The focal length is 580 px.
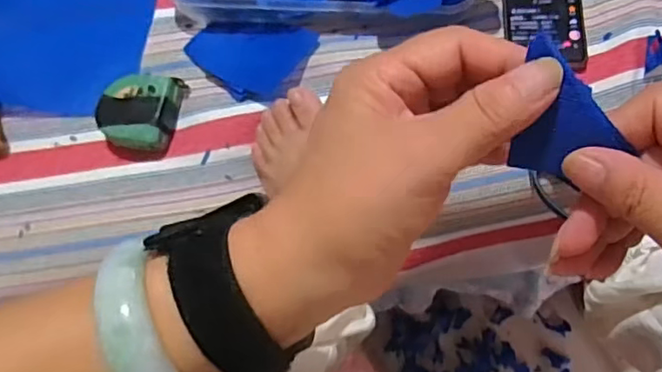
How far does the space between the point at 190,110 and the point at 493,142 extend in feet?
1.432

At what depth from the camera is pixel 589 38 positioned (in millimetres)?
515

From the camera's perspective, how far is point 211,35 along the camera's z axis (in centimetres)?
59.6

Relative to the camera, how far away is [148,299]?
20.1 cm

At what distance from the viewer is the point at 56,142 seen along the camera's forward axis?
0.600 m

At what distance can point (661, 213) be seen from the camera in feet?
0.574

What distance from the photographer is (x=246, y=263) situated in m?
0.199

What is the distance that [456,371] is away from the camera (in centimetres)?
89.7

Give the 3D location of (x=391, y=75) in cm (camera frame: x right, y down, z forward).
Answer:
(2.3, -4.0, 20.6)

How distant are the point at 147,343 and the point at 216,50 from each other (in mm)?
441

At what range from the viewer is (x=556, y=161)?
0.675 ft

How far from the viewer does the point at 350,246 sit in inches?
7.56

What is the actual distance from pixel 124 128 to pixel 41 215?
109 mm

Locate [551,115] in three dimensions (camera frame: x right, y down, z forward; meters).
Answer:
(0.081, -0.026, 0.199)

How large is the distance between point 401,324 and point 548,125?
772 millimetres

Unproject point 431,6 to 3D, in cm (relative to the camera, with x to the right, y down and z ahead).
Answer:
(9.0, -15.9, 49.6)

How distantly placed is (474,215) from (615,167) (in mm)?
332
